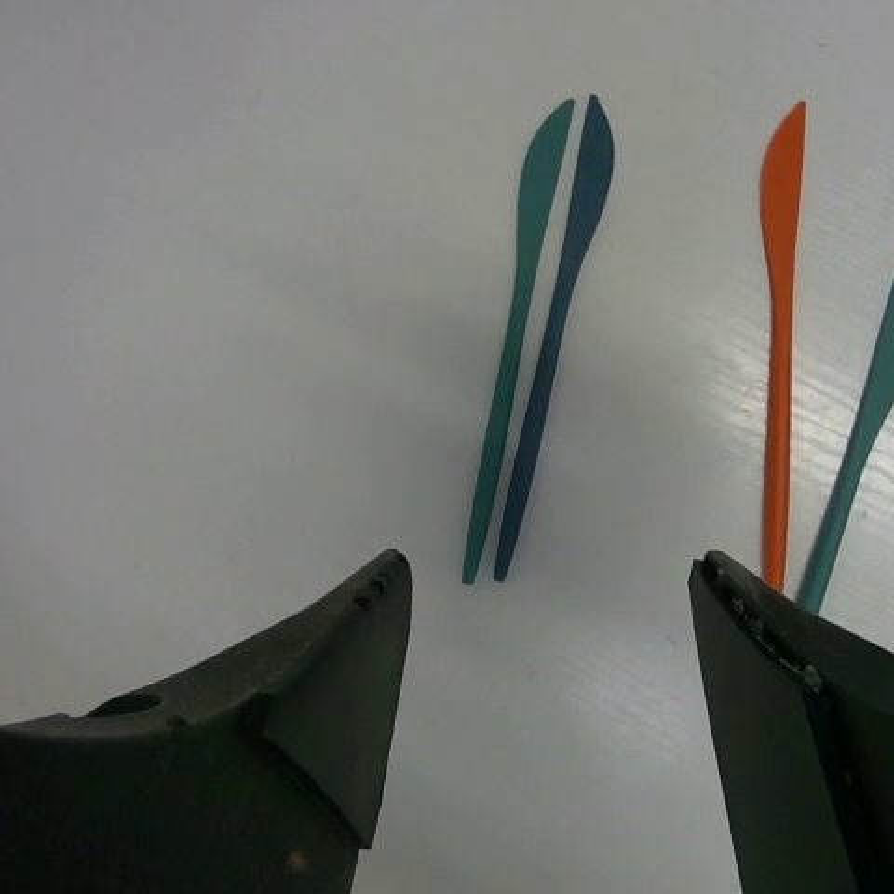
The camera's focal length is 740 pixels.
Operator: distance from camera to the orange utensil? Use cm.
Robot: Around 26.2 cm
Operator: Does the direction the gripper faces take it within 3.9 cm of the orange utensil?
Robot: No
